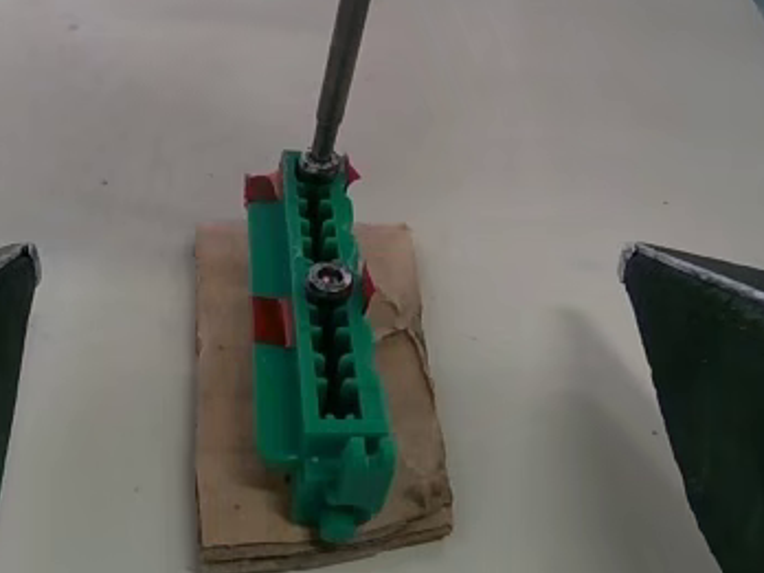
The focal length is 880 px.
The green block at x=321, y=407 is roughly 1.3 cm across.
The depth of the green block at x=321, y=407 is 8.9 cm.
